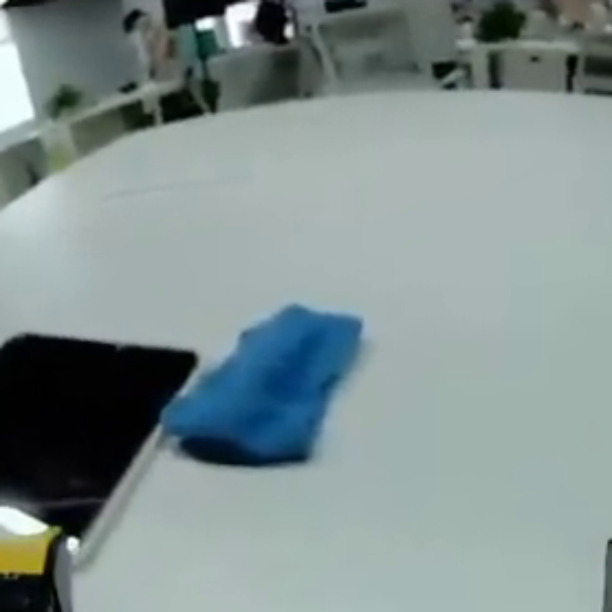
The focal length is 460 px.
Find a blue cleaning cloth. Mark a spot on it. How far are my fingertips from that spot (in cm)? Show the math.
Where the fingertips would meet: at (353, 521), depth ≈ 12.8 cm
Blue cleaning cloth: at (254, 412), depth ≈ 22.6 cm
Forward = object depth − fingertip depth = 22.6 − 12.8 = 9.8 cm
Right of the fingertips ≈ -4.1 cm
Down from the fingertips ≈ -1.5 cm
Distance = √(forward² + right² + down²) = √(9.8² + (-4.1)² + (-1.5)²) = 10.7 cm
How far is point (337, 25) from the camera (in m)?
1.56
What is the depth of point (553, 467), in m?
0.19
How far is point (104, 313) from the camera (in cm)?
38.1
